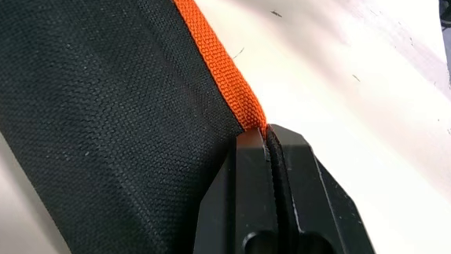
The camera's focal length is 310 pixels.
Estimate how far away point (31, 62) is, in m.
0.074
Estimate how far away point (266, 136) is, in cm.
9.2
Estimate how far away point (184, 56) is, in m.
0.100
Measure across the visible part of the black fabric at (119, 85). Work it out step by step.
Real span ≈ 6.9 cm
Endpoints: (11, 149), (212, 31)
Span in pixels = √((212 − 11)² + (149 − 31)²) = 233 px
